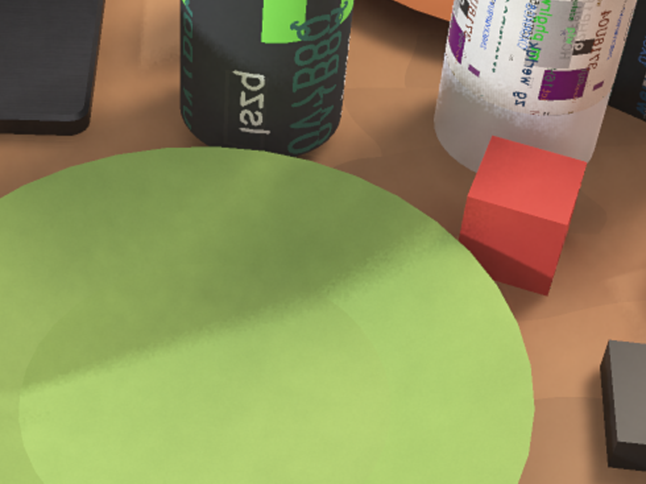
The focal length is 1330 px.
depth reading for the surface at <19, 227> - 52.1 centimetres
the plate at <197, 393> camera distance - 48.7 centimetres
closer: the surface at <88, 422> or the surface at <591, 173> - the surface at <88, 422>
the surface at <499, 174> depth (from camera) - 53.0 centimetres
